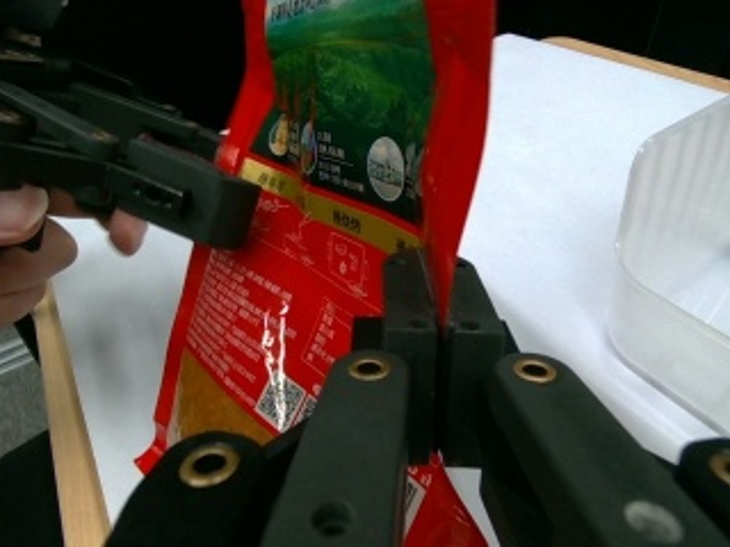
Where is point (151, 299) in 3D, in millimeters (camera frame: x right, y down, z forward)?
(-121, 15, 283)

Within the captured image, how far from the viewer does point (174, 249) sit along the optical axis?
315mm

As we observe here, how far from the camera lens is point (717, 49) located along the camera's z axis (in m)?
1.211

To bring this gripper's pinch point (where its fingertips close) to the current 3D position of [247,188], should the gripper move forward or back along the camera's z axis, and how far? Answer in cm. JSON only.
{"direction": "forward", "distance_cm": 3.7}

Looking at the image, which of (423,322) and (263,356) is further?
(263,356)

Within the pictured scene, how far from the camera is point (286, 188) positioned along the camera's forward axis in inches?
6.34

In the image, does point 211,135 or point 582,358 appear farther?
point 582,358

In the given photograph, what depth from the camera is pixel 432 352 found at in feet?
0.268

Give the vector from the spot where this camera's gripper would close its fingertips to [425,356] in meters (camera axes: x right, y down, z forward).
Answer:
(-0.002, 0.005, -0.030)

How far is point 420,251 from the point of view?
109 millimetres

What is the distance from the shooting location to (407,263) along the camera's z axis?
0.110 metres

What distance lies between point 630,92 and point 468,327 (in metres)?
0.415

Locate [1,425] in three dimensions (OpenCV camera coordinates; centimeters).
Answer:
(-74.9, 31.3, 103.2)

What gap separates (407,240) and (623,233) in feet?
0.365

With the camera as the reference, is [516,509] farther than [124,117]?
No

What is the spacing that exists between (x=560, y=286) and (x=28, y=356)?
125.7 cm

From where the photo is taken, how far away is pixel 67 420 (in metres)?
0.246

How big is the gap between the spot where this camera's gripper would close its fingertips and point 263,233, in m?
0.072

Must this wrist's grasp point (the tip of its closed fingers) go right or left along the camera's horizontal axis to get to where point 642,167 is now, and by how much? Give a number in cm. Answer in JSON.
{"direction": "right", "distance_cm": 9.1}

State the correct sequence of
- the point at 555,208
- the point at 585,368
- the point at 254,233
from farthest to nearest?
the point at 555,208 > the point at 585,368 > the point at 254,233

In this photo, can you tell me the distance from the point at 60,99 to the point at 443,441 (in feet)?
0.600

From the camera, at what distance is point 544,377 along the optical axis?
2.82 inches

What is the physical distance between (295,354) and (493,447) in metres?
0.086

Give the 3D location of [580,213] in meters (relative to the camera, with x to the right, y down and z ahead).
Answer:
(0.131, -0.037, 0.296)

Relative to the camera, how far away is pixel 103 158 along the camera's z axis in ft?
0.467

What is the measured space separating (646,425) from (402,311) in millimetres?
159

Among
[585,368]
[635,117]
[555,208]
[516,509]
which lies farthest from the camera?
[635,117]
